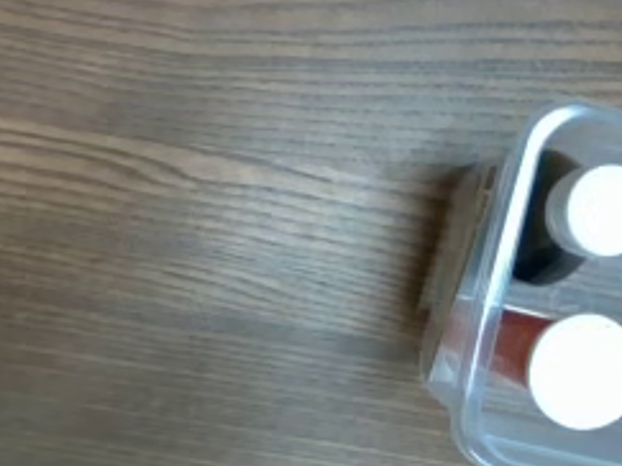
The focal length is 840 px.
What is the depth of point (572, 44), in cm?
38.3
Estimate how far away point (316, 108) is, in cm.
37.3
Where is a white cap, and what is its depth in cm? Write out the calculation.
Position in the image: (587, 352)
Edge pixels: (586, 316), (586, 428)
Apparent span = 428 - 316 = 112 px
True span ≈ 3.4 cm
Depth = focal length × true span / apparent span = 840 × 3.4 / 112 = 25.5 cm
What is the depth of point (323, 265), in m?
0.378
